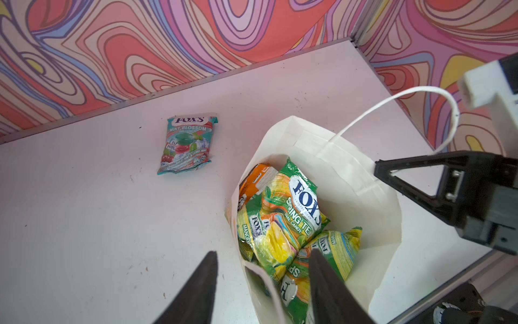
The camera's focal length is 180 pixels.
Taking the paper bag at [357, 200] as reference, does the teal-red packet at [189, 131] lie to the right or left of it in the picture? Left
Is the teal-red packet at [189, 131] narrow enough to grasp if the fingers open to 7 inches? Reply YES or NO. YES
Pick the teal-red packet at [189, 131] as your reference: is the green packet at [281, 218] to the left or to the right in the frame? Right
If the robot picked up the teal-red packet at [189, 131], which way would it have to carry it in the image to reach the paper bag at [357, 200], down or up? Down
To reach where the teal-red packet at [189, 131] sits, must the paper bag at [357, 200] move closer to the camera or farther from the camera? Farther
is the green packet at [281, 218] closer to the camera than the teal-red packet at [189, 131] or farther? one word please Closer
